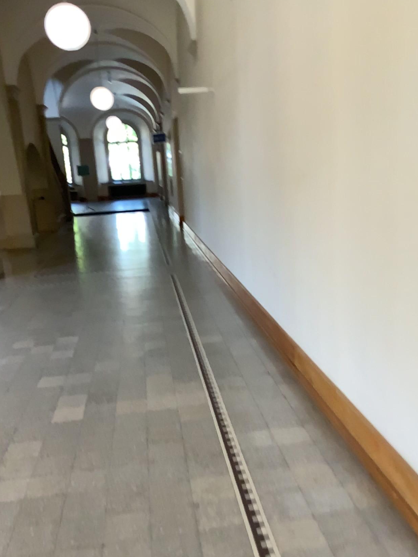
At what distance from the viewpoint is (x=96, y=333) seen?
493 centimetres

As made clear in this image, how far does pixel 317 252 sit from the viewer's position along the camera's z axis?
10.5 ft

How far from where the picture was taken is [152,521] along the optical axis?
2307mm

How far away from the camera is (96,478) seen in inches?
105

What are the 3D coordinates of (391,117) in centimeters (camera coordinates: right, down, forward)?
(72, -63, 214)

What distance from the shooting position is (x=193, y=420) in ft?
10.5

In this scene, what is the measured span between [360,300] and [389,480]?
0.82 meters

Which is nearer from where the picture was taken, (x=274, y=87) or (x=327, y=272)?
(x=327, y=272)

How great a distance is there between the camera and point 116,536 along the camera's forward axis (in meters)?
2.23

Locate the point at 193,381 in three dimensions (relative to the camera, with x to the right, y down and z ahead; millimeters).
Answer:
(-111, 723, 3749)

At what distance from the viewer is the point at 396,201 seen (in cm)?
217

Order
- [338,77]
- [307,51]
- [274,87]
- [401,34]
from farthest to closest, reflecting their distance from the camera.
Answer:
[274,87], [307,51], [338,77], [401,34]

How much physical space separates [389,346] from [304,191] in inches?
50.9

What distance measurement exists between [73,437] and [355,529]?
5.39 feet

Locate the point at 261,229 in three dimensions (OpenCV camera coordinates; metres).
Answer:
(0.44, -0.41, 4.54)

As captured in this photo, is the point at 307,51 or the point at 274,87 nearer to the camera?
the point at 307,51

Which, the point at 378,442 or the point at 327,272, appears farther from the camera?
the point at 327,272

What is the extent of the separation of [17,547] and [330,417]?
1.74 m

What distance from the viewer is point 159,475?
2654mm

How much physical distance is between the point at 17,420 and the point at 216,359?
150cm

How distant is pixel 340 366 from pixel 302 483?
733 mm

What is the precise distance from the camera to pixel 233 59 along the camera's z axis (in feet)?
16.0

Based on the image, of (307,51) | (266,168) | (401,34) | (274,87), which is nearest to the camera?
(401,34)
